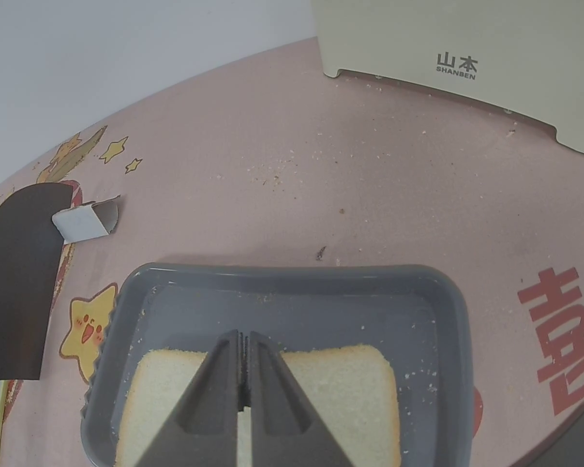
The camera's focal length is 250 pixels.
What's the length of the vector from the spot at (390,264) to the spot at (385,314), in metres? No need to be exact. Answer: Close to 0.02m.
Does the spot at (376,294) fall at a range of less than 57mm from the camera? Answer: no
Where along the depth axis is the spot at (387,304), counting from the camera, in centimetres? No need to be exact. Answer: The depth is 10cm.
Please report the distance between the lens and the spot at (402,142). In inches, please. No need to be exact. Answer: Approximately 6in.
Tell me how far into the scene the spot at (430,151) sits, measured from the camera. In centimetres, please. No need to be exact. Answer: Approximately 14cm.
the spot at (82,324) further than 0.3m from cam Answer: no
